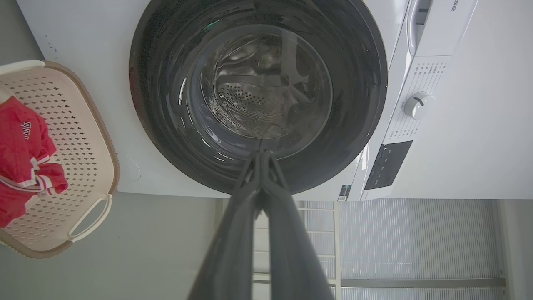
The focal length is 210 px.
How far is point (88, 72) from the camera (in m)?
0.421
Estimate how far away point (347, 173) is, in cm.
53.9
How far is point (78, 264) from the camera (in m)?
0.533
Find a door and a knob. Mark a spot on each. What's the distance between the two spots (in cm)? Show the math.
Door: pixel (167, 137), depth ≈ 46.2 cm
Knob: pixel (417, 105), depth ≈ 42.6 cm
Offset in the image plane ≈ 54.7 cm
Depth offset = 46.2 − 42.6 = 3.6 cm
Straight-line distance = √(offset in the image plane² + depth offset²) = √(54.7² + 3.6²) = 54.8 cm
